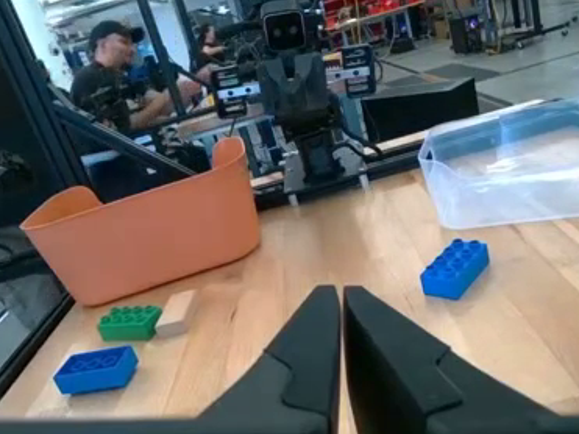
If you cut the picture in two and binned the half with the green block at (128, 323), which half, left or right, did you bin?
Left
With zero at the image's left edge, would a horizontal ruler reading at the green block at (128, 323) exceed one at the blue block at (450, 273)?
No
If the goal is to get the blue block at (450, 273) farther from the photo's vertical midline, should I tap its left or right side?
Left
